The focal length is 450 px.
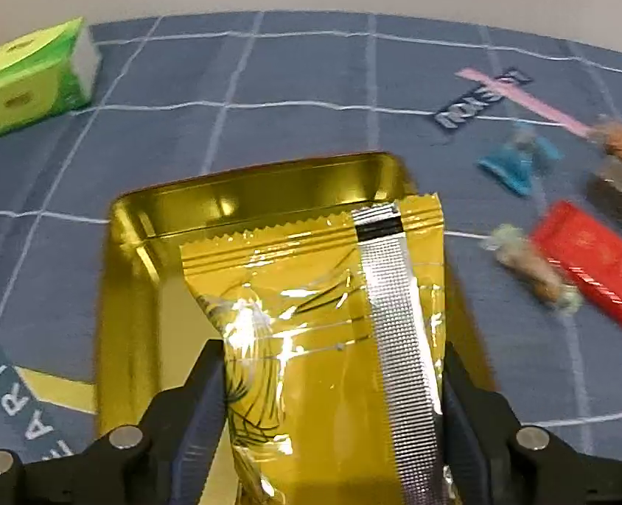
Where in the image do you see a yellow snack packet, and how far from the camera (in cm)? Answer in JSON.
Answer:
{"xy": [328, 347], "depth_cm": 10.3}

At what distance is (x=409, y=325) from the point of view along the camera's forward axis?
0.102 m

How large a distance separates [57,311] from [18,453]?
9.7 centimetres

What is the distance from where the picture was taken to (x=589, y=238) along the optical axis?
264 millimetres

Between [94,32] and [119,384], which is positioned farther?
[94,32]

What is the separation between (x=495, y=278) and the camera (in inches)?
10.50

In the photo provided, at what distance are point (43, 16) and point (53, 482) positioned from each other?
2.053 feet

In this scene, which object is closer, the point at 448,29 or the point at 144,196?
the point at 144,196

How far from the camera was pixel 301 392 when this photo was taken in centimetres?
10.2

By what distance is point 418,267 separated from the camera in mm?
107

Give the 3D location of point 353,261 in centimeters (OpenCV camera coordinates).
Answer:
(1.0, 0.2, 11.0)

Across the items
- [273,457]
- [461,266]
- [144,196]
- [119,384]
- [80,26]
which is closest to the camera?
[273,457]

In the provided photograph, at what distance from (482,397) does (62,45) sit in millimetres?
429

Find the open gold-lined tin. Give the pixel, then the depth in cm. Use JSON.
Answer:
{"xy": [144, 309], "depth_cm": 24.9}

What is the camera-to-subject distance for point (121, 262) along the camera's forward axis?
24.2 cm

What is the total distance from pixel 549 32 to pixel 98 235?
20.09 inches

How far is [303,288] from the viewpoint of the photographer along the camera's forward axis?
0.359ft

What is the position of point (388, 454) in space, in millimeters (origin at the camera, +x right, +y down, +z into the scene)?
(17, 46, 94)

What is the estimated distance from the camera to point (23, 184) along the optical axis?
1.067 ft

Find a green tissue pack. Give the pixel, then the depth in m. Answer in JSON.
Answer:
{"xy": [30, 78], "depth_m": 0.331}
